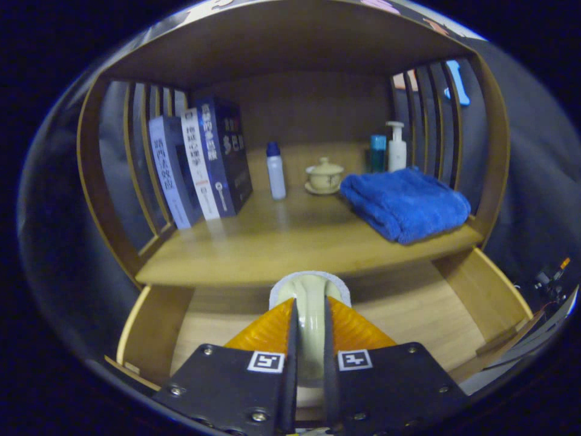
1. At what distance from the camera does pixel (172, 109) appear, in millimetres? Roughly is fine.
312 mm
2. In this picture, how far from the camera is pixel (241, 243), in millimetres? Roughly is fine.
280 mm
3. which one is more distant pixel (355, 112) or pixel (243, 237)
pixel (355, 112)
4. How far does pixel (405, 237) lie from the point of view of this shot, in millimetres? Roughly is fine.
214 mm
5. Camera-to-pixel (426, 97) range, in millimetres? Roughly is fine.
260 mm
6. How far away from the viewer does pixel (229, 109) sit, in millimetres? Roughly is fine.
338 mm
